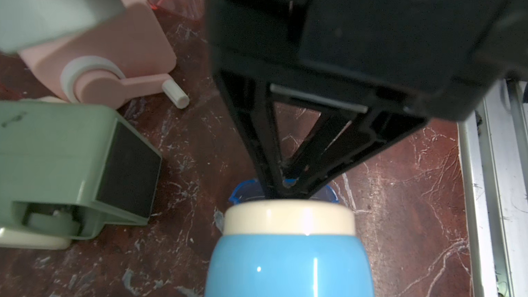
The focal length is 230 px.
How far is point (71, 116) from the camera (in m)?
0.113
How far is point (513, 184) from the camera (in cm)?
17.1
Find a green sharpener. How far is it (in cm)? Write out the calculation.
Position in the image: (59, 167)
Edge pixels: (53, 235), (62, 103)
Apparent span = √((62 − 53)² + (235 − 103)²) = 132 px
Physical span ≈ 6.3 cm
Depth = focal length × physical span / apparent span = 230 × 6.3 / 132 = 11.0 cm
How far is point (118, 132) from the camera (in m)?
0.119
